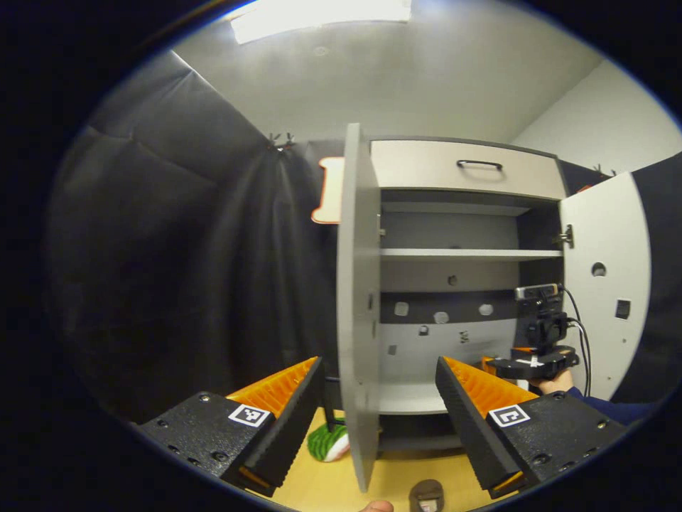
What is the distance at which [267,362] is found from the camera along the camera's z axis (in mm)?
727

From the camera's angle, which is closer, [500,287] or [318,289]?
[500,287]

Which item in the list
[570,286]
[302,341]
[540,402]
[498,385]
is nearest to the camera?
[540,402]

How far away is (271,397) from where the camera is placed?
95 millimetres

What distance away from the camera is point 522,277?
0.587 meters

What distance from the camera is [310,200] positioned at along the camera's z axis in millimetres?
925

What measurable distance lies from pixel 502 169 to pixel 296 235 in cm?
77.5

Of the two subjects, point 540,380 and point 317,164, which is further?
point 317,164

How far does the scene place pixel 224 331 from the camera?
0.564 meters

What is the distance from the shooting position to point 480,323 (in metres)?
0.640

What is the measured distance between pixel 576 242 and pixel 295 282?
3.097 ft

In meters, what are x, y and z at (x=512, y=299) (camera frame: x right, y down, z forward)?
(0.588, 0.176, 0.611)

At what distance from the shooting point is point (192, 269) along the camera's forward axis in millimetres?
488

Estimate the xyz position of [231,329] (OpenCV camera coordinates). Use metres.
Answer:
(-0.337, 0.241, 0.593)

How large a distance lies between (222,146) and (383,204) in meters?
0.591

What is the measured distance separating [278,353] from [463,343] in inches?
27.71

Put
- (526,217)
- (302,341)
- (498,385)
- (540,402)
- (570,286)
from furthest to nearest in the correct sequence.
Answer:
(302,341) → (526,217) → (570,286) → (498,385) → (540,402)

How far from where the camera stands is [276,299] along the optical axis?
0.849m

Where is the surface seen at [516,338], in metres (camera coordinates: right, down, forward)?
(0.610, 0.343, 0.579)

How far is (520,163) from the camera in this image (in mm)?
408

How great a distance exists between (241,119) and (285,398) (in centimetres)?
90.7

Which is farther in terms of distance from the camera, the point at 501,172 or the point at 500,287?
the point at 500,287

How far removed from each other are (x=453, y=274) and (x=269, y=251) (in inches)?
26.93
